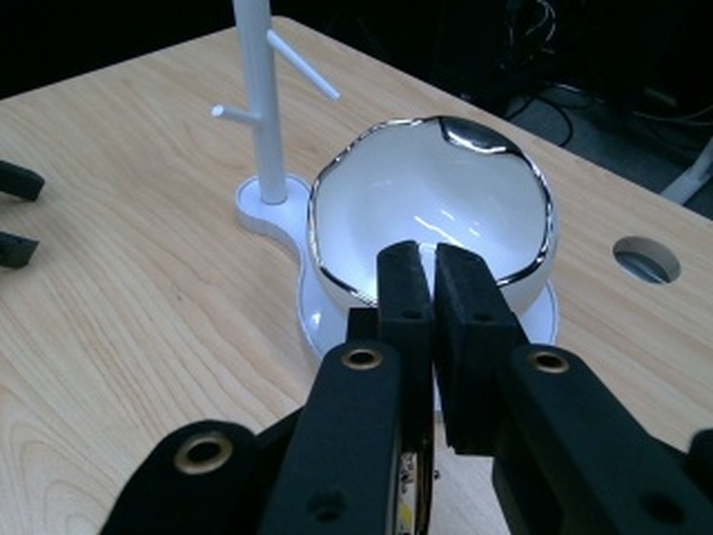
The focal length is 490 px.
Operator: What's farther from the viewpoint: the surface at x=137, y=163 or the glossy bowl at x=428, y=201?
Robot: the surface at x=137, y=163
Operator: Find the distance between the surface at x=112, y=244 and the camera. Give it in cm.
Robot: roughly 36.4 centimeters
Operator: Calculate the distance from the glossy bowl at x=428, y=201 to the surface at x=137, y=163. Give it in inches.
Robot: roughly 10.5 inches
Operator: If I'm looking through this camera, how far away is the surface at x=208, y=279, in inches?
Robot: roughly 13.4 inches
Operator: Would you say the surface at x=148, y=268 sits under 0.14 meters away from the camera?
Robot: nope
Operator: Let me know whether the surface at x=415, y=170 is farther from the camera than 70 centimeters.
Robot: nope
